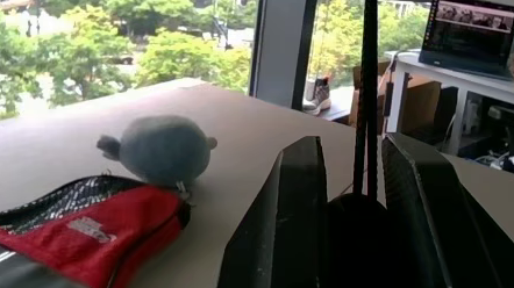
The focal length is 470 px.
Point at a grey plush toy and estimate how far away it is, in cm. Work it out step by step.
Pixel: (161, 150)
Endpoints: (127, 125), (202, 172)
Apparent size = √((202 − 127)² + (172 − 125)²) = 89 px
Physical size ≈ 7.9 cm
Distance = focal length × physical size / apparent size = 470 × 7.9 / 89 = 41.7 cm
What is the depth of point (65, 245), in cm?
30.7
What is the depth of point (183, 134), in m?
0.415
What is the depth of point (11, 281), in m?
0.278
